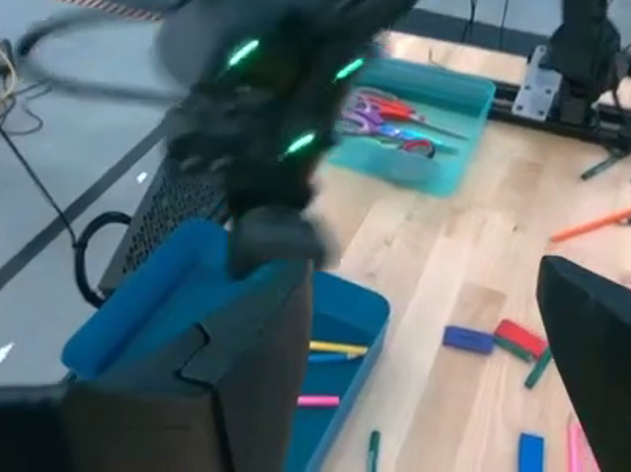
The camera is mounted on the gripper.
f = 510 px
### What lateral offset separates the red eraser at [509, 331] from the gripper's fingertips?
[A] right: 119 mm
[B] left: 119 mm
A

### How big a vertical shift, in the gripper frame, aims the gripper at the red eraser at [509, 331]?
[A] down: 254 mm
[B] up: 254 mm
A

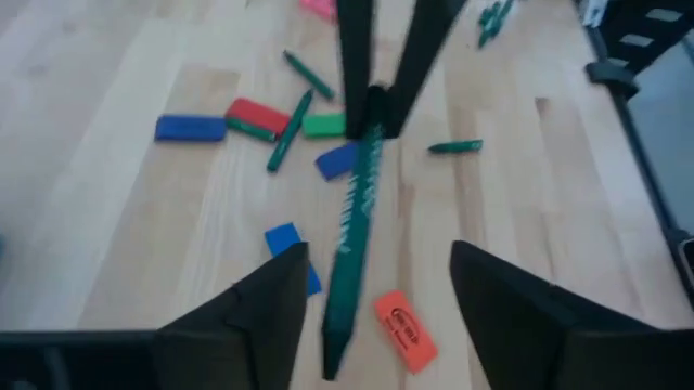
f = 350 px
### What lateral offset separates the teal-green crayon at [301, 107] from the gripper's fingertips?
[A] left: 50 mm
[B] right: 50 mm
A

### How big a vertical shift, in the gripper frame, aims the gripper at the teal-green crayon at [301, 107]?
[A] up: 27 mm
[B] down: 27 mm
A

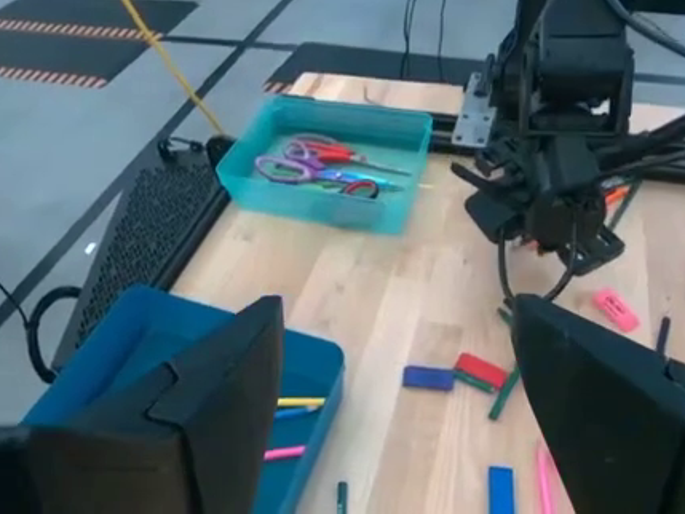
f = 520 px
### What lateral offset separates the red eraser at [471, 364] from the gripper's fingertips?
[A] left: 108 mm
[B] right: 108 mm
B

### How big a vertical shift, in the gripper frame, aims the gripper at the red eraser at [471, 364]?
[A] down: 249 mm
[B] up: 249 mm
A

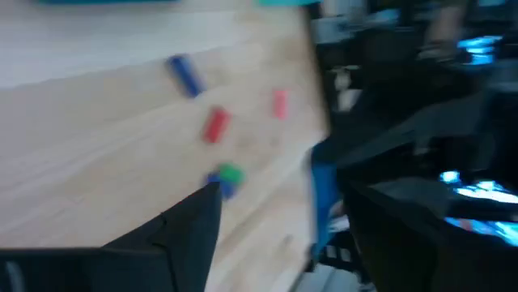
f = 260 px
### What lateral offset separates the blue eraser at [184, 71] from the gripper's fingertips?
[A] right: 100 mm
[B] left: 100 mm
B

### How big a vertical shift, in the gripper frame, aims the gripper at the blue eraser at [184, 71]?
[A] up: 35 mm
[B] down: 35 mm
A

